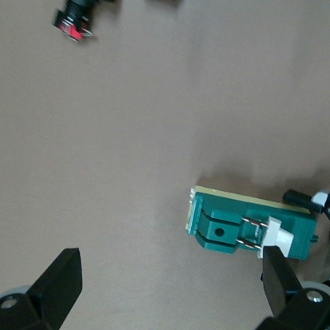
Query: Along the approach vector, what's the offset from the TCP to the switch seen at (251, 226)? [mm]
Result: Around 121 millimetres forward.
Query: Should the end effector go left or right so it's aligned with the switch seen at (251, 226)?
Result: I'm going with right.
